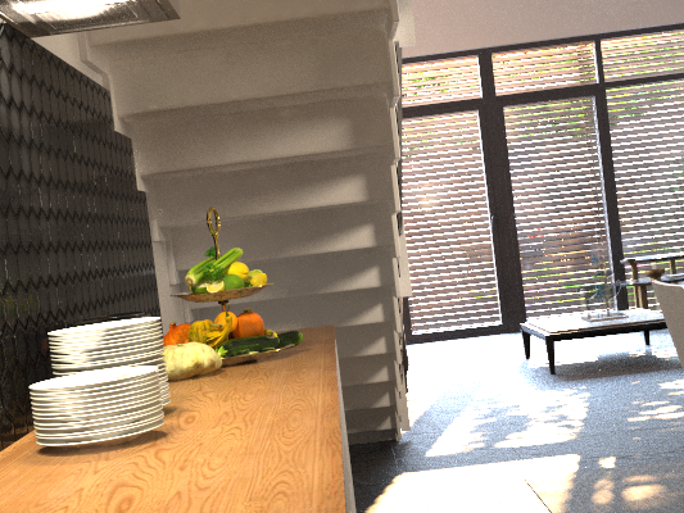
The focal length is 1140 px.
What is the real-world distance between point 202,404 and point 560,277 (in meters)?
9.86

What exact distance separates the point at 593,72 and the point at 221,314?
31.1 ft

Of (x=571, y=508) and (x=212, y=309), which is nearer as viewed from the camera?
(x=571, y=508)

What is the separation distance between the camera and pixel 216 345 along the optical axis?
2.94 m

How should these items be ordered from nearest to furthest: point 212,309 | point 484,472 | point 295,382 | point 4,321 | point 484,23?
point 4,321
point 295,382
point 212,309
point 484,472
point 484,23

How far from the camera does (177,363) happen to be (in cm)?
271

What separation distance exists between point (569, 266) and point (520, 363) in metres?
2.85

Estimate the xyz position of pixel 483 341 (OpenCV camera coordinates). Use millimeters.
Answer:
(1376, 836, 11157)

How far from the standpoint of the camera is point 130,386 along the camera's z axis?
1.88 metres

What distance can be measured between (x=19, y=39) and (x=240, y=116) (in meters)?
1.41

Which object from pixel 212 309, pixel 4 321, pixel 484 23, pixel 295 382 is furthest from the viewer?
pixel 484 23

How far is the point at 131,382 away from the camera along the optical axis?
1843 millimetres

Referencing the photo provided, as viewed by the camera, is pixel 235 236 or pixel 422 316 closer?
pixel 235 236

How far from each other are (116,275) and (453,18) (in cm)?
889

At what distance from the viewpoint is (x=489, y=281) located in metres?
11.8

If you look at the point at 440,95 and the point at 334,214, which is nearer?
the point at 334,214

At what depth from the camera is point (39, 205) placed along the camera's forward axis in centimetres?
243

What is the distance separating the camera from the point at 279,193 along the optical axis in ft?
13.5

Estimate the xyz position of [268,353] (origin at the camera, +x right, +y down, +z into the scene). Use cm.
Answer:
(-19, 25, 297)

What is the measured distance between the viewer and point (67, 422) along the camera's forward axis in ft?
6.17

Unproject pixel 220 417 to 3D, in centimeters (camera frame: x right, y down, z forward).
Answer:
(-22, 29, 206)

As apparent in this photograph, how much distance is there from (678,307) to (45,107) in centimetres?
206

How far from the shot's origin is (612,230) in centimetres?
1172
